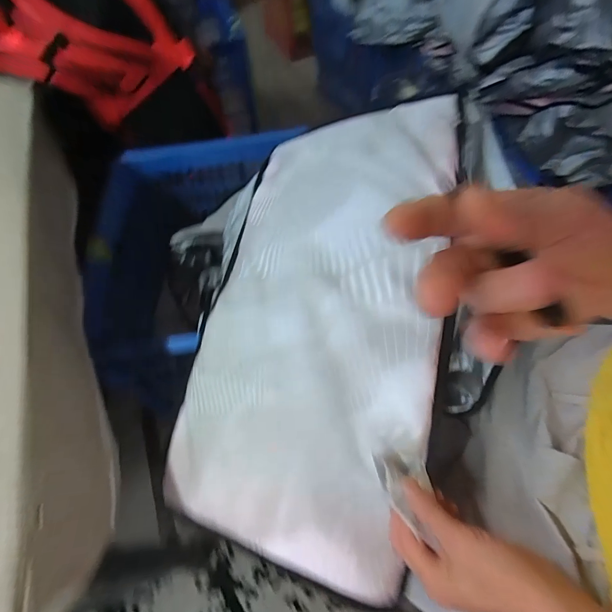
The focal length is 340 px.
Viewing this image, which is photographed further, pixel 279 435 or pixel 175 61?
pixel 175 61

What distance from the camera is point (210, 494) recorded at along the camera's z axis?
421 mm

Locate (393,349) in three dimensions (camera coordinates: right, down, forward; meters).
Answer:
(0.102, 0.051, 0.405)

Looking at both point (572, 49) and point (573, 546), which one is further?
point (572, 49)

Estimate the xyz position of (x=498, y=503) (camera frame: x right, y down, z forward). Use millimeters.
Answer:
(214, 219, 388)

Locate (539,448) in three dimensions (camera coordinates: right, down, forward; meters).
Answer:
(0.261, 0.158, 0.388)

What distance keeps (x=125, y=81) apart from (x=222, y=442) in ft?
3.046

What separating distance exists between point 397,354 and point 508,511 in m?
0.201

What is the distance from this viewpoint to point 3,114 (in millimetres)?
797

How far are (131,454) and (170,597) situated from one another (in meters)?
0.446

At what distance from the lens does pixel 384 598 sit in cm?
34.8

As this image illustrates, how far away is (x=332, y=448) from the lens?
1.274 feet

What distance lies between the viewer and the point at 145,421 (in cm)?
79.0

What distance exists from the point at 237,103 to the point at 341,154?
4.572 ft

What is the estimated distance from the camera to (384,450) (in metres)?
0.379

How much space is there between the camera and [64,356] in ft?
1.534

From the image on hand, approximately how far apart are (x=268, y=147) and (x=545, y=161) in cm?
75.2

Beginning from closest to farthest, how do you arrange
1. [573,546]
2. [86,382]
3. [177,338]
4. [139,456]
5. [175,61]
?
[573,546], [86,382], [177,338], [139,456], [175,61]

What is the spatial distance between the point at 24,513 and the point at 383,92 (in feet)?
6.107

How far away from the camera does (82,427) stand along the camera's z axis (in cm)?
44.1

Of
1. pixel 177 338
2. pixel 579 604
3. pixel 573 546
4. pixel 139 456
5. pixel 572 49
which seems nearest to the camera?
pixel 579 604

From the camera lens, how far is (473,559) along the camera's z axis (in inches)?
11.58
